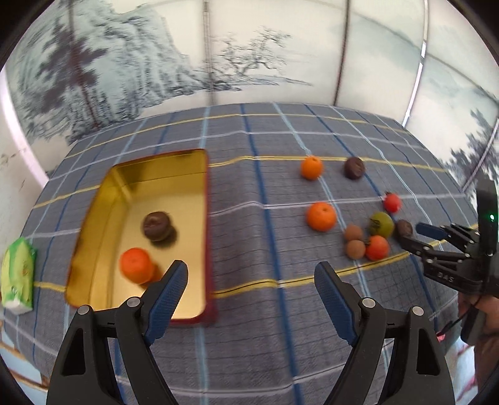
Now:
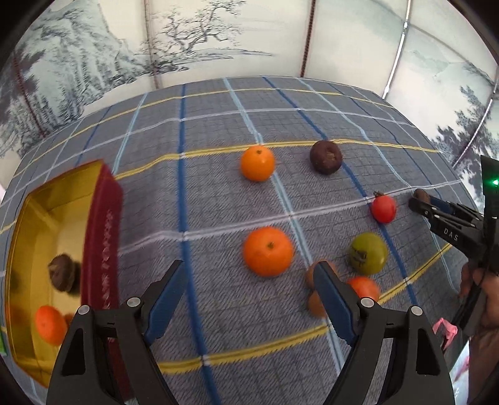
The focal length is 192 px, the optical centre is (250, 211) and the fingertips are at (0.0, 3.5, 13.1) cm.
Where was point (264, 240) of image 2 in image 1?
[320, 206]
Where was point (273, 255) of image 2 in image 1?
[326, 215]
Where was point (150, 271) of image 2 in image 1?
[245, 224]
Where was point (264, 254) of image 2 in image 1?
[321, 214]
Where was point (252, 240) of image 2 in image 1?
[312, 206]
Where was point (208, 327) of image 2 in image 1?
[283, 260]
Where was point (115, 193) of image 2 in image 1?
[208, 176]
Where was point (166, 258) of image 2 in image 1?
[258, 216]
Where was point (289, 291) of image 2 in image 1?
[333, 243]
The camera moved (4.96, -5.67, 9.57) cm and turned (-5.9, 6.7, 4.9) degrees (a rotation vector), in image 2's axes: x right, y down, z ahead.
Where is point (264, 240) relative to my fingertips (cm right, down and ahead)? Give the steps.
Match in image 1: (320, 206)
Lens distortion: small
Corrected for the turn = (320, 206) rotated by (5.9, -6.7, -4.9) degrees = (295, 182)
Disparity in y = 182 - 240 = -58 px
Pixels from centre = 182 - 211 = -29 px
Depth = (focal length × move down - pixels from centre × move ahead) / disparity = (192 × (-5.67) - (-29) × 9.57) / (-58) = (-1088.64 - (-277.53)) / (-58) = -811.11 / (-58) = 14.0 cm
Right of the camera = (x - centre x) × depth / focal length = (264 - 250) × 14.0 / 192 = 1.0 cm
Down from the camera = (y - centre y) × depth / focal length = (240 - 211) × 14.0 / 192 = 2.1 cm
From the fingertips = (right, down, depth) - fingertips = (1.0, 2.1, 14.0) - (0.0, 3.5, 13.1) = (1.0, -1.4, 0.9) cm
Would the fingertips close on that exact spot? maybe
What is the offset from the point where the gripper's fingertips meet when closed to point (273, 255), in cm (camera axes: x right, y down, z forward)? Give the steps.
Match in image 1: (326, 215)
Lens distortion: small
Corrected for the turn = (326, 215) rotated by (5.9, -6.7, -4.9) degrees = (301, 190)
Disparity in y = 190 - 255 = -65 px
Pixels from centre = 190 - 211 = -21 px
Depth = (focal length × move down - pixels from centre × move ahead) / disparity = (192 × (-5.67) - (-21) × 9.57) / (-65) = (-1088.64 - (-200.97)) / (-65) = -887.67 / (-65) = 13.7 cm
Right of the camera ≈ 1.7 cm
Down from the camera ≈ 3.3 cm
From the fingertips = (right, down, depth) - fingertips = (1.7, 3.3, 13.7) - (0.0, 3.5, 13.1) = (1.7, -0.2, 0.6) cm
Would the fingertips close on that exact spot? maybe
